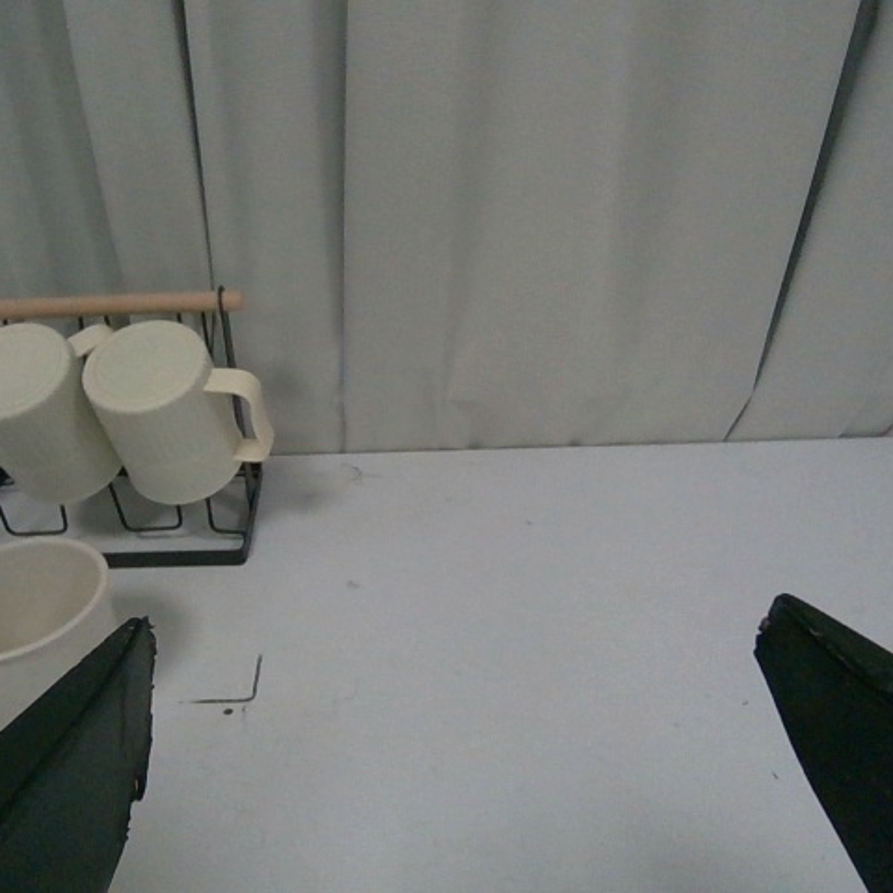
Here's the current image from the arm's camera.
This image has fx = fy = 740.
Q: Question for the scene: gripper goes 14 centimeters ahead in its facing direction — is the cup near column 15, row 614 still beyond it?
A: Yes
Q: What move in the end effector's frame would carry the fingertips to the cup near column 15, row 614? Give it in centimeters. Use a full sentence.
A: The hand-frame displacement from the fingertips to the cup near column 15, row 614 is 20.3 centimeters to the left, 21.2 centimeters down and 23.4 centimeters forward.
